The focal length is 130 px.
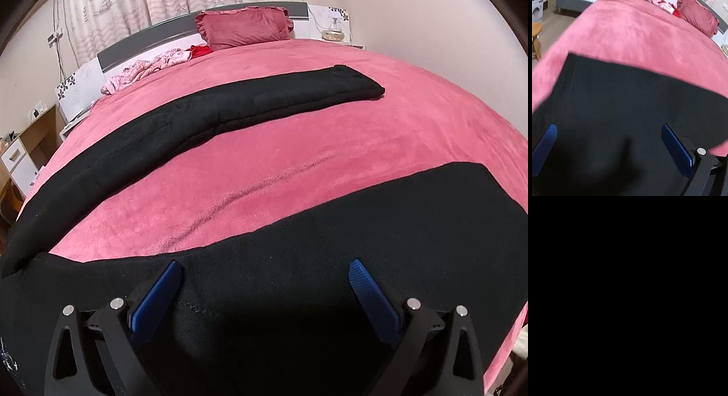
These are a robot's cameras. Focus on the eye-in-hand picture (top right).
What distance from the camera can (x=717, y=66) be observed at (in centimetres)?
70.1

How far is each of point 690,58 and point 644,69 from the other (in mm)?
341

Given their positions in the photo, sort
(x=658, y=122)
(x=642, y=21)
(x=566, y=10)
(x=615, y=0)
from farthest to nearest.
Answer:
(x=566, y=10) > (x=615, y=0) > (x=642, y=21) > (x=658, y=122)

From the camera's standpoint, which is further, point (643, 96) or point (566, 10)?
point (566, 10)

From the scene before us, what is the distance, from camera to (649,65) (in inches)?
13.17

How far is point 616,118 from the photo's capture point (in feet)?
0.632

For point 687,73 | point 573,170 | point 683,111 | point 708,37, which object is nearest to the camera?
point 573,170

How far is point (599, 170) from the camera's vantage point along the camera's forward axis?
0.147 m

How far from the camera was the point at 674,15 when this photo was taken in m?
1.129

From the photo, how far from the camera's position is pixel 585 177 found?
13.8 centimetres

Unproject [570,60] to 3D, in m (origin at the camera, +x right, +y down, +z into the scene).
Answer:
(-0.118, -0.074, 0.230)

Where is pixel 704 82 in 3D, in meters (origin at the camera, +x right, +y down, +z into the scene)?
(0.287, -0.051, 0.434)

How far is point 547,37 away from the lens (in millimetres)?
888

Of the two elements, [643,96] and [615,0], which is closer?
[643,96]

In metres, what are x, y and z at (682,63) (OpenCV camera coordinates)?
(0.195, -0.122, 0.433)

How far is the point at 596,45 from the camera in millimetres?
303

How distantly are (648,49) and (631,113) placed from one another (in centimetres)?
25.9

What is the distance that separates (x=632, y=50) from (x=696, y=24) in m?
1.576

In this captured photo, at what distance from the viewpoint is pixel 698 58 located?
22.23 inches

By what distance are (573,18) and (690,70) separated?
143.8cm

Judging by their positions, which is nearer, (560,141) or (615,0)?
(560,141)

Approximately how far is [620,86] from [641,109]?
0.185 ft

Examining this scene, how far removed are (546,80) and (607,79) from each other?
116mm
